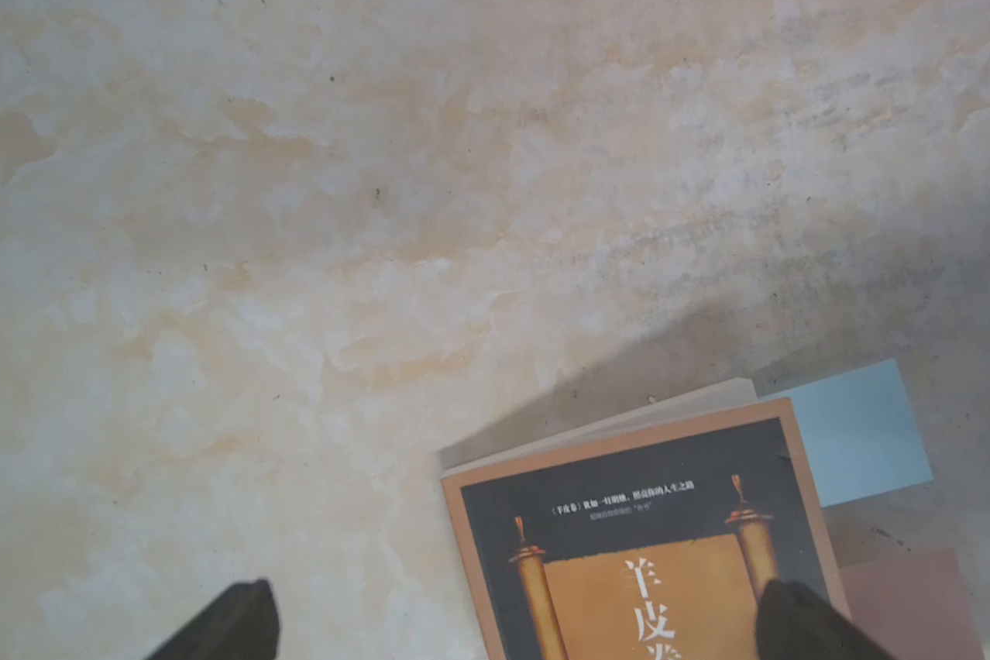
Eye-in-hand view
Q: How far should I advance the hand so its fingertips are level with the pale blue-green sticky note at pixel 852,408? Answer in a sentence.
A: Along where the gripper points, the separation between its tips and the pale blue-green sticky note at pixel 852,408 is 11.3 cm.
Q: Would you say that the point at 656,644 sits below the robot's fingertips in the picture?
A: Yep.
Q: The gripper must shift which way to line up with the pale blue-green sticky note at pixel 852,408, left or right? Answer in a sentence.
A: The pale blue-green sticky note at pixel 852,408 is positioned to the gripper's right.
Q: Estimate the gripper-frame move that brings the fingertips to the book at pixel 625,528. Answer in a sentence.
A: Using the gripper's own axes, the move from the fingertips to the book at pixel 625,528 is 5.0 cm right, 7.7 cm down and 7.7 cm forward.
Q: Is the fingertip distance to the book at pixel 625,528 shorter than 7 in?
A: yep
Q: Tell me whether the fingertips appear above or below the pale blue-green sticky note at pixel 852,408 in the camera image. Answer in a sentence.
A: The fingertips appear below the pale blue-green sticky note at pixel 852,408 in the camera image.
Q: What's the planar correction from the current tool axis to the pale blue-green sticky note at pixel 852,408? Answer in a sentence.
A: To line the gripper up with the pale blue-green sticky note at pixel 852,408 in its own frame, it should move 15.1 cm right and 5.2 cm down.
